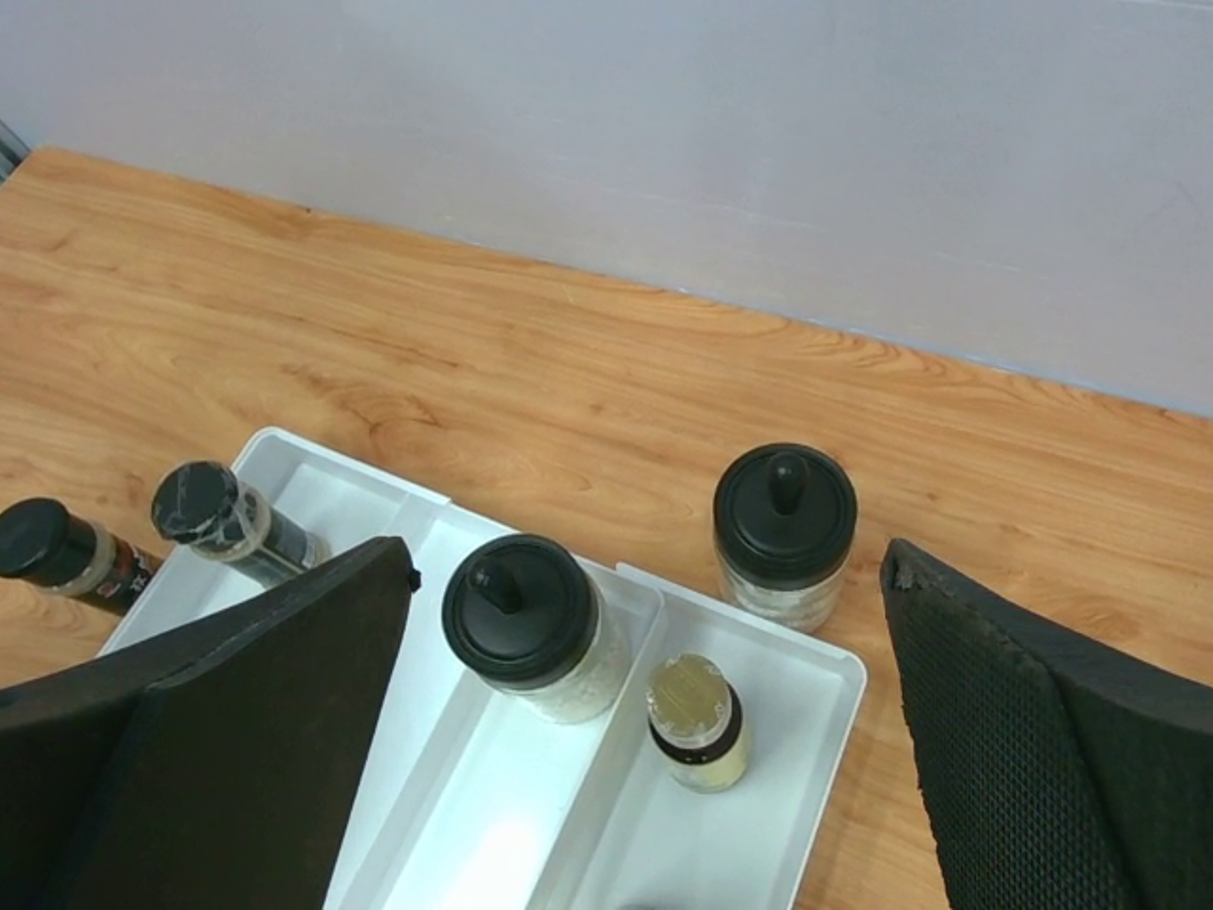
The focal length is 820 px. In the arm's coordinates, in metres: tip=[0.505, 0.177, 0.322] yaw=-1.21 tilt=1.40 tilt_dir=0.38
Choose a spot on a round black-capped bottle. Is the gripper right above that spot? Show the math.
Round black-capped bottle: pixel (785, 533)
Going straight down, the gripper lands at: (688, 725)
Gap right in the image ≈ 0.039 m
Gap up in the image ≈ 0.087 m
Image right, in the arm's axes = (cos(yaw), sin(yaw)) = (cos(-1.21), sin(-1.21)) = (0.353, -0.936)
Image up, in the arm's axes = (-sin(yaw), cos(yaw)) = (0.936, 0.353)
Move = gap right × image right + gap up × image up = 0.039 × (0.353, -0.936) + 0.087 × (0.936, 0.353) = (0.095, -0.006) m
New position = tip + move = (0.505, 0.177) + (0.095, -0.006) = (0.600, 0.171) m
Length of the move = √(0.095² + (-0.006)²) = 0.095 m
Lined up (within 0.02 m)? 0.095 ≥ 0.02, so no
